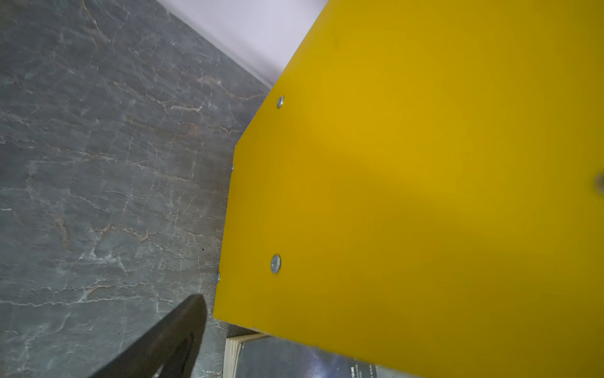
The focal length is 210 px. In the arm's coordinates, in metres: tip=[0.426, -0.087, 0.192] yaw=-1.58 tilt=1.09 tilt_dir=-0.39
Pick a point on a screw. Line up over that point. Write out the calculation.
Screw: pixel (275, 261)
Where the gripper would land: (202, 310)
Offset right in the image ≈ 0.005 m
Offset up in the image ≈ 0.025 m
Image right, in the arm's axes = (cos(yaw), sin(yaw)) = (cos(-1.58), sin(-1.58)) = (-0.009, -1.000)
Image up, in the arm's axes = (-sin(yaw), cos(yaw)) = (1.000, -0.009)
Move = offset right × image right + offset up × image up = 0.005 × (-0.009, -1.000) + 0.025 × (1.000, -0.009) = (0.025, -0.005) m
New position = tip + move = (0.426, -0.087) + (0.025, -0.005) = (0.451, -0.092) m
Distance to move = √(0.025² + (-0.005)²) = 0.025 m
Already lined up (within 0.02 m)? 0.025 ≥ 0.02, so no
